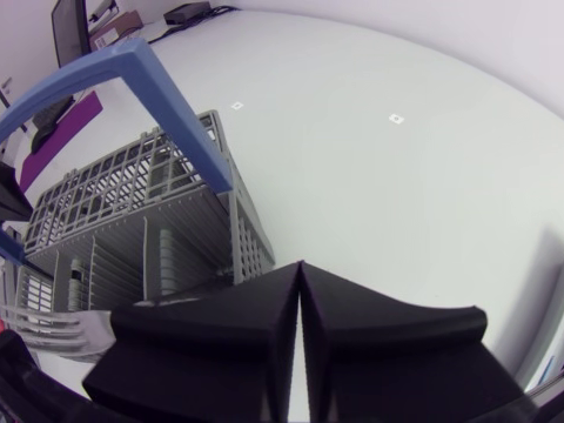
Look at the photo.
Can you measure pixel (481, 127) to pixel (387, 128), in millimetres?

around 144 mm

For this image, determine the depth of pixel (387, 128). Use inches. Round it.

around 12 in

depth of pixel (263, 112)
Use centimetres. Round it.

around 36 cm

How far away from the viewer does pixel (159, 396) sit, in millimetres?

around 32 mm

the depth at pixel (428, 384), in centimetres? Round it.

around 3 cm

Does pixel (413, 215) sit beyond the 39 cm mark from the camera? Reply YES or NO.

NO

